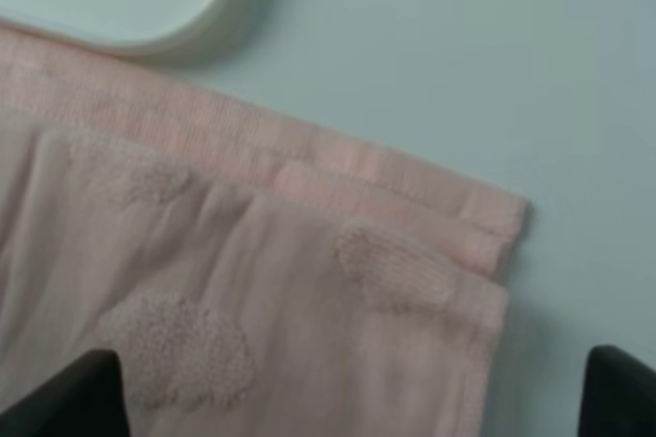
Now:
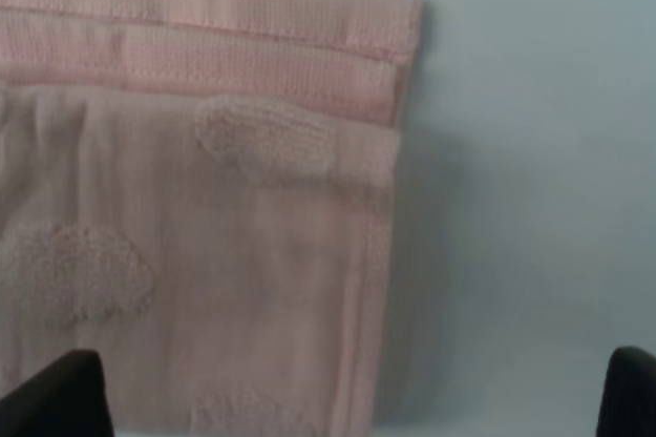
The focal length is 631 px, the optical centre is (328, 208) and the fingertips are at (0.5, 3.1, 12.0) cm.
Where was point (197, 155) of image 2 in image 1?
[330, 265]
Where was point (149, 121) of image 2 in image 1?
[302, 224]
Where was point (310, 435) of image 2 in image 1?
out of view
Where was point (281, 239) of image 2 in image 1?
[381, 364]
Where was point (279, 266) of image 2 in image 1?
[374, 391]
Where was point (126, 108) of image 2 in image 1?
[285, 209]
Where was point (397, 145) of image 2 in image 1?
[508, 297]
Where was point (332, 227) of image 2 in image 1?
[434, 361]
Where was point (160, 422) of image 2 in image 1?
out of view
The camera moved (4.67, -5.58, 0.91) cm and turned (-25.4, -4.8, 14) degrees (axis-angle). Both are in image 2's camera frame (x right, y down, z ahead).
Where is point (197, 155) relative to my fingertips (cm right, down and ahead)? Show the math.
In image 1: (330, 265)
Lens distortion: small
Corrected for the turn = (330, 265) rotated by (25.4, 4.8, -14) degrees = (364, -31)
Disparity in y = -31 - 155 = -186 px
Pixels from centre = -31 - 208 = -239 px
Depth = (focal length * move down - pixels from centre * move ahead) / disparity = (631 * (-5.58) - (-239) * 0.91) / (-186) = (-3520.98 - (-217.49)) / (-186) = -3303.49 / (-186) = 17.8 cm
Right of the camera = (x - centre x) * depth / focal length = (197 - 328) * 17.8 / 631 = -3.7 cm
Down from the camera = (y - centre y) * depth / focal length = (155 - 208) * 17.8 / 631 = -1.5 cm
From the fingertips = (right, down, depth) - fingertips = (-3.7, -1.5, 17.8) - (0.5, 3.1, 12.0) = (-4.2, -4.6, 5.8) cm
Between the fingers? no
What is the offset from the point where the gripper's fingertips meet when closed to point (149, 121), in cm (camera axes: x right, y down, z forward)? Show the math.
In image 1: (302, 224)
Lens distortion: small
Corrected for the turn = (302, 224) rotated by (25.4, 4.8, -14) degrees = (324, -70)
Disparity in y = -70 - 121 = -191 px
Pixels from centre = -70 - 208 = -278 px
Depth = (focal length * move down - pixels from centre * move ahead) / disparity = (631 * (-5.58) - (-278) * 0.91) / (-191) = (-3520.98 - (-252.98)) / (-191) = -3268 / (-191) = 17.1 cm
Right of the camera = (x - centre x) * depth / focal length = (149 - 328) * 17.1 / 631 = -4.9 cm
Down from the camera = (y - centre y) * depth / focal length = (121 - 208) * 17.1 / 631 = -2.4 cm
From the fingertips = (right, down, depth) - fingertips = (-4.9, -2.4, 17.1) - (0.5, 3.1, 12.0) = (-5.4, -5.5, 5.1) cm
Between the fingers? no
